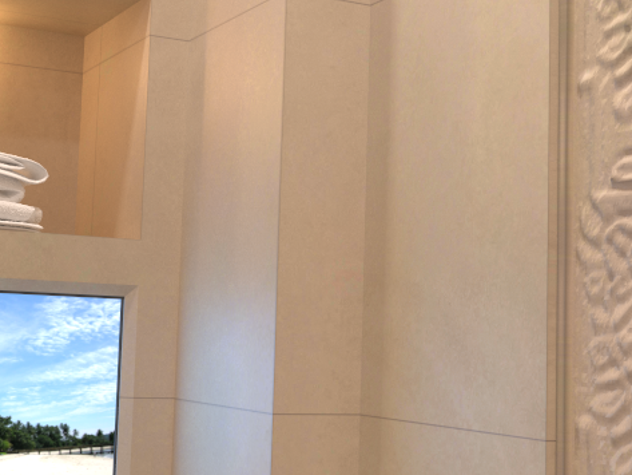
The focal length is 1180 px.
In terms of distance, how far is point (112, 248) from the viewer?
6.67 ft

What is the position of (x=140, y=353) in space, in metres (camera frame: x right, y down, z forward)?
(-0.30, 0.20, 2.05)

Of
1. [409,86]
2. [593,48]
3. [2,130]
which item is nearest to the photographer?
[593,48]

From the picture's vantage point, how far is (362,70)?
1864 mm

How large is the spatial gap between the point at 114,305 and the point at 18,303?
0.17 metres

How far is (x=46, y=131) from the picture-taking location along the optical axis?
2.37 meters

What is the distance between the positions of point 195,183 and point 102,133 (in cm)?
32

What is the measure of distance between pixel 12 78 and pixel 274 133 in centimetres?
78

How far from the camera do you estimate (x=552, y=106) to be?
1493 millimetres

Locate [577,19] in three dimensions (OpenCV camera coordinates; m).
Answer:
(0.32, -0.27, 1.50)

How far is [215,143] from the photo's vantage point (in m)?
1.99

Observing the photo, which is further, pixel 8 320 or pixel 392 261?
pixel 8 320

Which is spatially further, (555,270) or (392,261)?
(392,261)

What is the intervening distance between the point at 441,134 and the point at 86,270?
68 centimetres

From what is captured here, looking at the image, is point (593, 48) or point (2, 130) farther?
point (2, 130)

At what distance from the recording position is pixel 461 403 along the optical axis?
1605 millimetres

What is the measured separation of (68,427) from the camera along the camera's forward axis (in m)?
2.00

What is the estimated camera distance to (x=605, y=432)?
141 centimetres

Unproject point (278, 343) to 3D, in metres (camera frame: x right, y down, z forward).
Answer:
(-0.06, 0.16, 1.76)

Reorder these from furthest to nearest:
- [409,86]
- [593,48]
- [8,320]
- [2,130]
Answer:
[2,130] > [8,320] > [409,86] > [593,48]

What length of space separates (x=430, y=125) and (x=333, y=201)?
21 cm

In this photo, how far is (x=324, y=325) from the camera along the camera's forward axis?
1802mm

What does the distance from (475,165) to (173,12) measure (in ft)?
2.47
